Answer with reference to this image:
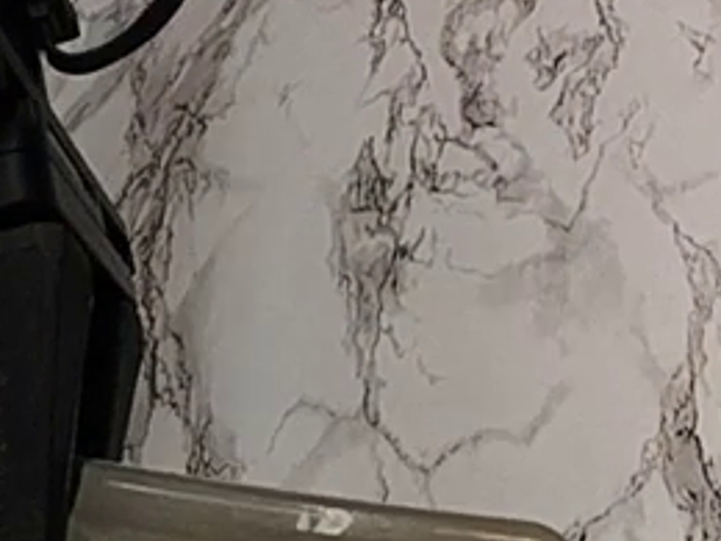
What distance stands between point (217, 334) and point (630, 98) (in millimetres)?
194

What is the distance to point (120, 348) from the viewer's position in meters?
0.18

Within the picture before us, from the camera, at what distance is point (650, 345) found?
29.3 cm

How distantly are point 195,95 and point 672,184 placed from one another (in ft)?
0.89

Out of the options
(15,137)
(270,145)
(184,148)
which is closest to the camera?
(15,137)

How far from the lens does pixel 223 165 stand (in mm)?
450

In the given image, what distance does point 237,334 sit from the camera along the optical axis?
15.25 inches

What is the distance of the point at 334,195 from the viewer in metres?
0.40

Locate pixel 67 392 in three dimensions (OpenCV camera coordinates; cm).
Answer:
(-4.6, 1.9, 14.1)

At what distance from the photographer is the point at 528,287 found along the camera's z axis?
1.079ft

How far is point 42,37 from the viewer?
18.1 cm

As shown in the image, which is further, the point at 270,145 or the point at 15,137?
the point at 270,145

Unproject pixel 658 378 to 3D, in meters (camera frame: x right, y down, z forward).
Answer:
(0.095, 0.034, 0.287)

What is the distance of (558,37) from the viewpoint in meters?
0.38

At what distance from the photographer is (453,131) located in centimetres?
38.5

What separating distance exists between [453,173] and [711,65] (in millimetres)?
112

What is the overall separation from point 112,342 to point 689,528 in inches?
6.95

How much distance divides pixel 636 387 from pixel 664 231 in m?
0.06

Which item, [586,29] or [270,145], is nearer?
[586,29]

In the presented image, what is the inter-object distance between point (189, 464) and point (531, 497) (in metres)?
0.14

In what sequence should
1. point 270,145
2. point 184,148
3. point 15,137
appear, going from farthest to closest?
1. point 184,148
2. point 270,145
3. point 15,137

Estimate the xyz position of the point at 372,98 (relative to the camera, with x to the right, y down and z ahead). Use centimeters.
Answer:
(0.6, -7.8, 42.1)

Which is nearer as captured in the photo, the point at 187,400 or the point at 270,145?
the point at 187,400
